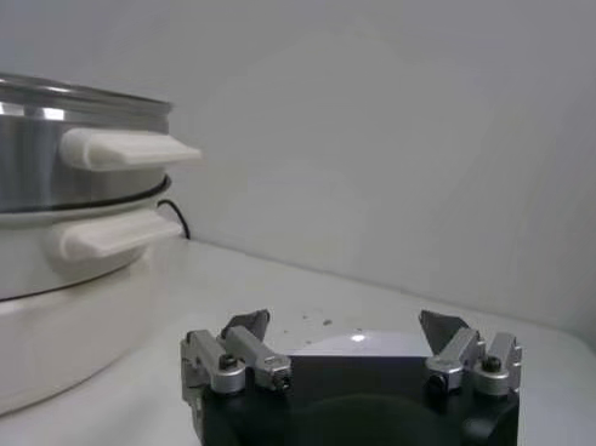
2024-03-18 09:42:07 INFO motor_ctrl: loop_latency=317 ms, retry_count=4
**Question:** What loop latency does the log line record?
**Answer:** The log line records a loop latency of 317 ms.

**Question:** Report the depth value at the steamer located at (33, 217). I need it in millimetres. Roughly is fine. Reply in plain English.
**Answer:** It's about 245 mm away.

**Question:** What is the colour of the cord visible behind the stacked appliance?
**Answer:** Black

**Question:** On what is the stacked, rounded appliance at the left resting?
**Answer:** The appliance is resting on a white surface.

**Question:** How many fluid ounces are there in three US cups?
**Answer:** There are 24 US fluid ounces in three US cups.

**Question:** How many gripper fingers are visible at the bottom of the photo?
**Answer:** Two fingers

